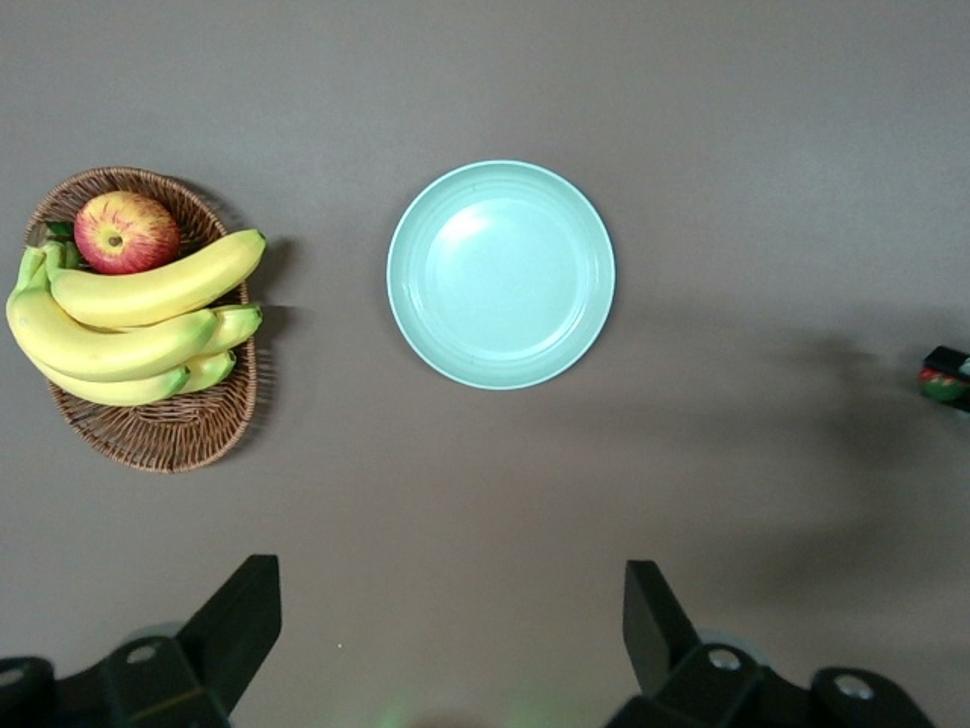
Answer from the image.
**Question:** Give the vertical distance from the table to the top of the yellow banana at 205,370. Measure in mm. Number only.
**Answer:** 64

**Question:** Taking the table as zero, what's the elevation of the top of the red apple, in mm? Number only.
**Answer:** 78

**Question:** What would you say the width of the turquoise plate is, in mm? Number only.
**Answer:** 198

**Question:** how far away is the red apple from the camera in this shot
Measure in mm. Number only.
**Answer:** 467

